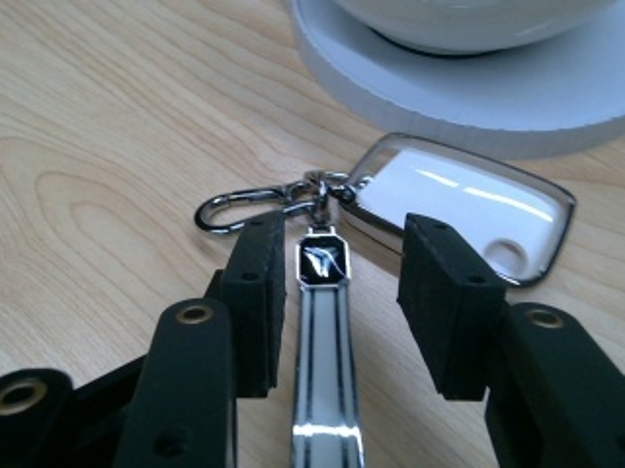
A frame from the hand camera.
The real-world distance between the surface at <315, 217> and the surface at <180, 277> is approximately 0.048 meters.
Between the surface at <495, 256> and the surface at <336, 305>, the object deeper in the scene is the surface at <495, 256>.
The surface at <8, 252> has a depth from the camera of 0.143 meters.
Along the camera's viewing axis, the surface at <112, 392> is 0.065 meters out.
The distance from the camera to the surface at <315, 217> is 0.144 meters.
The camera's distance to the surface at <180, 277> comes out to 0.138 meters.
